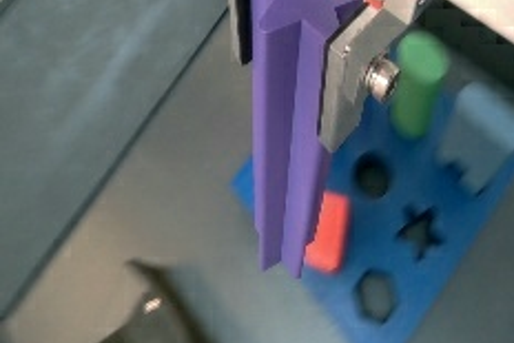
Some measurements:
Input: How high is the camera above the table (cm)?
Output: approximately 43 cm
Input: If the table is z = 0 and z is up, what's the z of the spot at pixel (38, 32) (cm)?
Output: approximately 12 cm
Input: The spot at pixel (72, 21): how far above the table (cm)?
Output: approximately 10 cm
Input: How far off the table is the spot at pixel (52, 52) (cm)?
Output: approximately 10 cm
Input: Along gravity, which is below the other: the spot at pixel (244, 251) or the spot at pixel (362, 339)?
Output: the spot at pixel (244, 251)
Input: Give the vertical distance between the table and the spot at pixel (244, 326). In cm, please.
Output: approximately 0 cm
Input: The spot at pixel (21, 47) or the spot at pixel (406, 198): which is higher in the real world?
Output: the spot at pixel (21, 47)
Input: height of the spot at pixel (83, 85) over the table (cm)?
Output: approximately 7 cm
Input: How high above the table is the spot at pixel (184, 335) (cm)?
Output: approximately 6 cm
